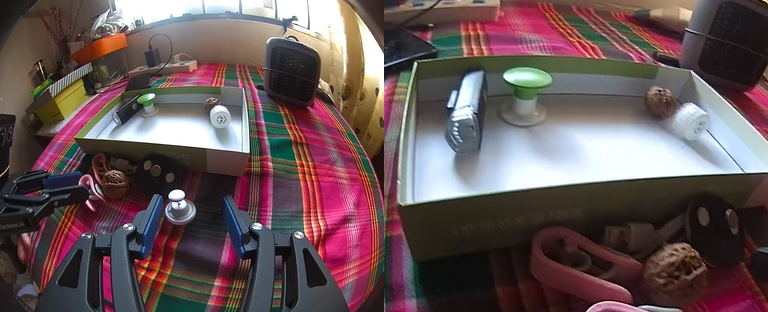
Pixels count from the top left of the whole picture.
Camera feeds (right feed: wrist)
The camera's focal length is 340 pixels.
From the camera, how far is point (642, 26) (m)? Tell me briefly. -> The depth of point (642, 26) is 0.568 m.
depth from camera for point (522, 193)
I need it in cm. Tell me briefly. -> The range from the camera to point (522, 193) is 13.2 cm.
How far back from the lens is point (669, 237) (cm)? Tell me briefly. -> The estimated depth of point (669, 237) from the camera is 16.6 cm.
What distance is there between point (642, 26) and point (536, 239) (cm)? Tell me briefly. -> Straight-line distance, point (642, 26) to point (536, 239): 52.5 cm.
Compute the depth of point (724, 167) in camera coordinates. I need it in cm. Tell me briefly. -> The distance from the camera to point (724, 167) is 24.5 cm.
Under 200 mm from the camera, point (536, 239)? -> yes
